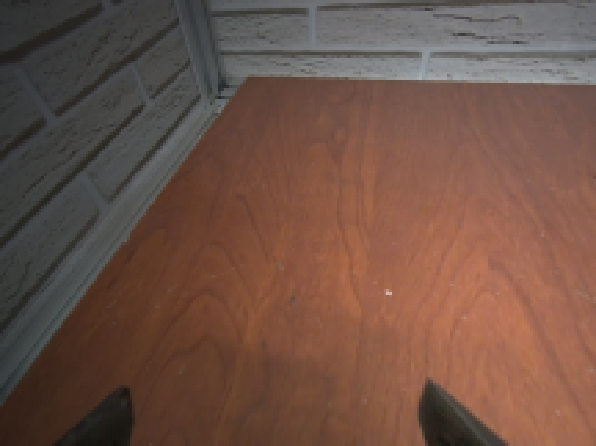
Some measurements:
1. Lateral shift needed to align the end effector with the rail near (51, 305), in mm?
left by 193 millimetres
